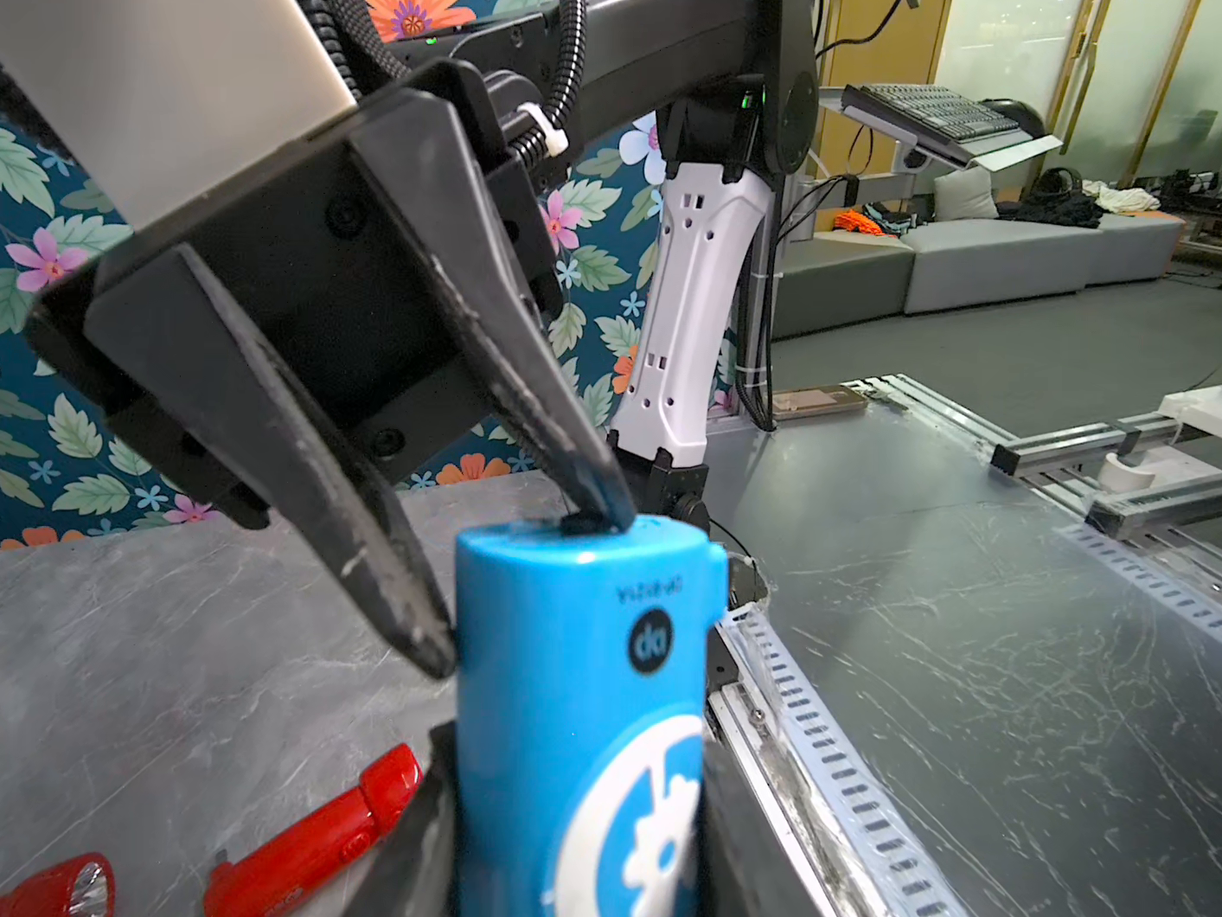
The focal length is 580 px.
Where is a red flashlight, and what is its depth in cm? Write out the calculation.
Position in the image: (259, 888)
Opposite edges: (297, 822), (334, 875)
Span in pixels = sqrt((334 - 297)^2 + (875 - 822)^2) = 65 px
True span: about 3.6 cm
Distance from the camera = focal length * true span / span in pixels = 580 * 3.6 / 65 = 32.1 cm
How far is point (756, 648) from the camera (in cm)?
49.0
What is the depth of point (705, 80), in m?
0.324
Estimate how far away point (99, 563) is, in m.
0.624
